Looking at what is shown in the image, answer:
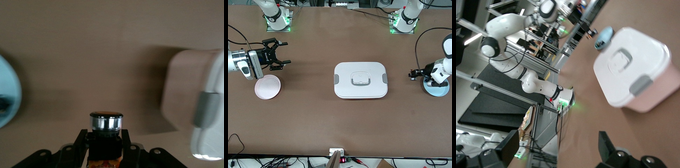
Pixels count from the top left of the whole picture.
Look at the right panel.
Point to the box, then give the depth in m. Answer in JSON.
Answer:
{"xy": [634, 69], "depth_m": 0.429}

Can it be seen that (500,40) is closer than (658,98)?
No

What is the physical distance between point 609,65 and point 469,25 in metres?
1.44

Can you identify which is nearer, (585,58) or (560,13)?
(560,13)

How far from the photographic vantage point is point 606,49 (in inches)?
24.88

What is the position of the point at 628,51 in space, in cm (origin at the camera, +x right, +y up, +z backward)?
(21.7, 12.2, -49.2)

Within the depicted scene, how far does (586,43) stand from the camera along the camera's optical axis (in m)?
1.32

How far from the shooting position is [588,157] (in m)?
0.65

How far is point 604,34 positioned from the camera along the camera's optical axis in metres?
1.05

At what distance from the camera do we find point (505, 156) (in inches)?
4.60

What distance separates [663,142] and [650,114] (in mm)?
101

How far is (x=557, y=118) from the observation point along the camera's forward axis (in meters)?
1.04

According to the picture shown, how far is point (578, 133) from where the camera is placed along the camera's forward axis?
2.653 ft

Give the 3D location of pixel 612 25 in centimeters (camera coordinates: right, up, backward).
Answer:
(32.8, 44.9, -102.7)

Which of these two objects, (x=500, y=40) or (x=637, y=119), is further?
(x=500, y=40)

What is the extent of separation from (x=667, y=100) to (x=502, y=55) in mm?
858

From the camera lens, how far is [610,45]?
24.27 inches

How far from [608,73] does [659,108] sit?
21.3cm
